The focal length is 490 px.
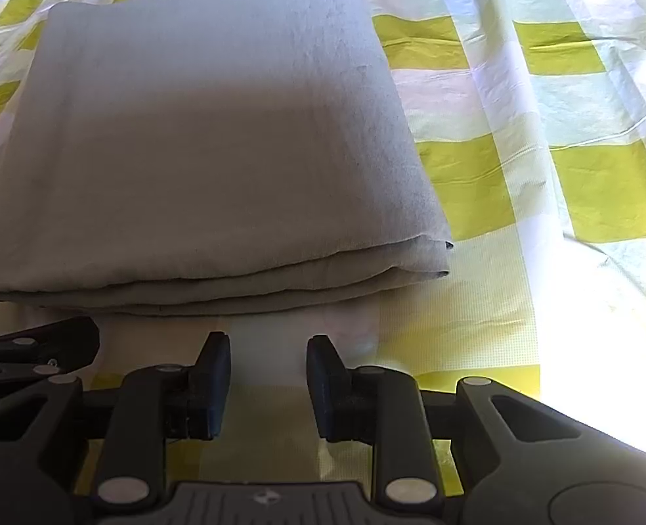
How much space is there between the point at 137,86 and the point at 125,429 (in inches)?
7.99

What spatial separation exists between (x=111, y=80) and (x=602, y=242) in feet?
0.818

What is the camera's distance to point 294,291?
178 millimetres

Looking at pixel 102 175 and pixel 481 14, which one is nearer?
pixel 102 175

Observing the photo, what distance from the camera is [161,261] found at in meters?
0.167

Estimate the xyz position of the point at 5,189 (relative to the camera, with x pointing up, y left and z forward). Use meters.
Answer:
(0.031, 0.142, 0.185)

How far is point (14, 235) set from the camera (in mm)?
172

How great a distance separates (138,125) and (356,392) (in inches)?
6.73

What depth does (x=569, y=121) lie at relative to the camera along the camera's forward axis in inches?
8.73

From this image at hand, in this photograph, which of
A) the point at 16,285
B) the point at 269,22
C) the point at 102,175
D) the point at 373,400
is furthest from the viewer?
the point at 269,22

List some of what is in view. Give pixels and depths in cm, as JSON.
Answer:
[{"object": "grey towel", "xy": [210, 142], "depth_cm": 20.3}, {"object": "checked bedspread", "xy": [557, 52], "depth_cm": 25.0}]

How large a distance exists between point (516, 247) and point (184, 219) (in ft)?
0.414

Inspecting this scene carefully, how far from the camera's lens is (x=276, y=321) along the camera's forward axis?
17.7cm

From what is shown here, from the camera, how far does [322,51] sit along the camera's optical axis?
0.759ft

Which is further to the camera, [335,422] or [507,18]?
[507,18]

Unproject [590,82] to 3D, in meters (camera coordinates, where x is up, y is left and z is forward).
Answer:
(0.097, -0.155, 0.233)

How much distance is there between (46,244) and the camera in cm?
17.1

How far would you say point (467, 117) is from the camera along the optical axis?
0.727 feet
